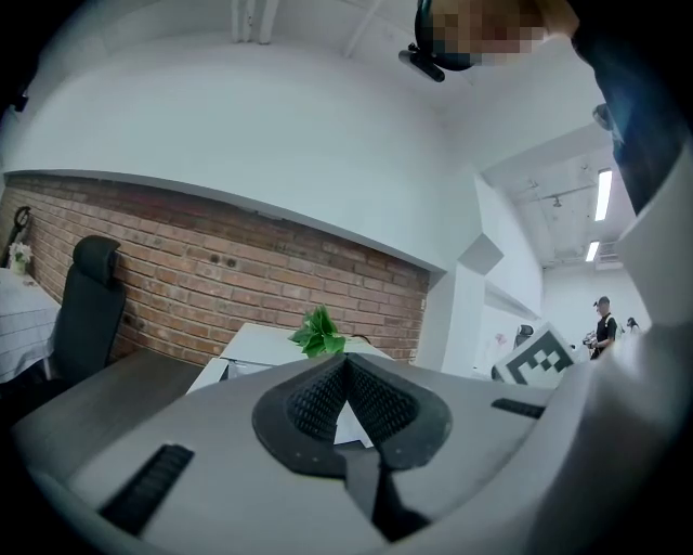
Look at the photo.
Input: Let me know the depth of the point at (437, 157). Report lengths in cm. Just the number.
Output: 90.6
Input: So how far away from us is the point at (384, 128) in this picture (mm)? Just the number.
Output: 729
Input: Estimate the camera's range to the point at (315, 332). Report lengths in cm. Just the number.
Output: 39.0
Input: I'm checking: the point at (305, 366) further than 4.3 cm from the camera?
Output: yes
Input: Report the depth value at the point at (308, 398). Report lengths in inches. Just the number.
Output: 2.7
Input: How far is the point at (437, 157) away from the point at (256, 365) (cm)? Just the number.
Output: 142.9
